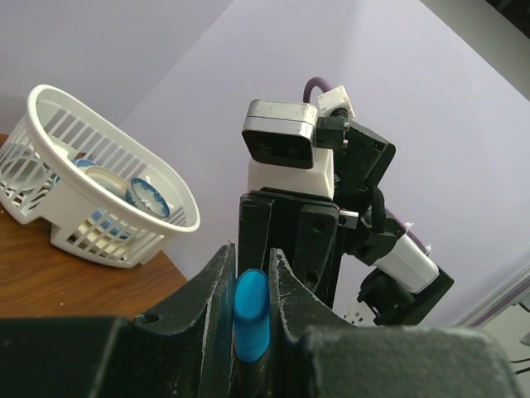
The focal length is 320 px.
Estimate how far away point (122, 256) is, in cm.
64.6
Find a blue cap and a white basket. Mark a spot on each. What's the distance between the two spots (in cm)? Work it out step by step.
Blue cap: pixel (252, 298), depth: about 12.9 cm
White basket: pixel (58, 128), depth: about 71.0 cm
Gap in the image plane: about 50.6 cm
Depth gap = 71.0 - 12.9 = 58.1 cm
Straight-line distance = sqrt(gap in the image plane^2 + depth gap^2) = sqrt(50.6^2 + 58.1^2) = 77.0 cm
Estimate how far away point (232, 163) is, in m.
0.899
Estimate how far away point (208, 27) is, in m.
0.905
